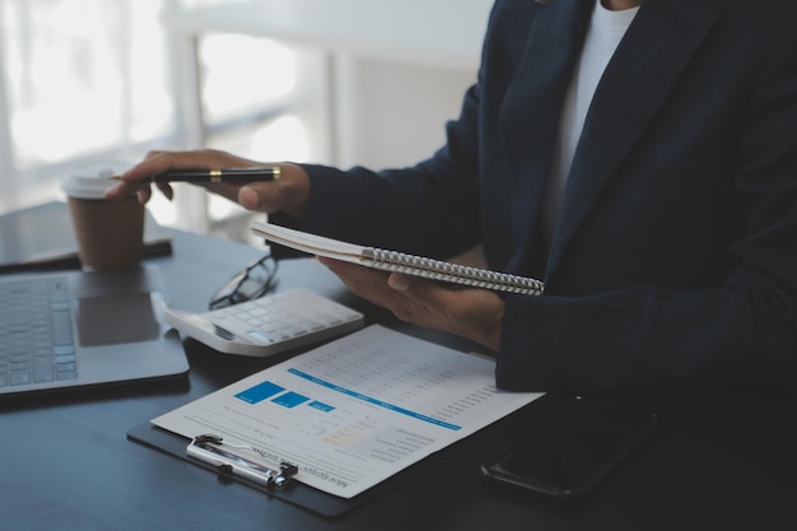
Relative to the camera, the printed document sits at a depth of 144 centimetres.
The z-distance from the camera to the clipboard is 133 centimetres.
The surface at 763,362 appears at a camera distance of 149 centimetres.
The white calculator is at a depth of 161 centimetres.
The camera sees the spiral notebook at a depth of 139 centimetres.
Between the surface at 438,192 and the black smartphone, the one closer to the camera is the black smartphone.
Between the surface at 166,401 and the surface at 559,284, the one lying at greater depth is the surface at 559,284.
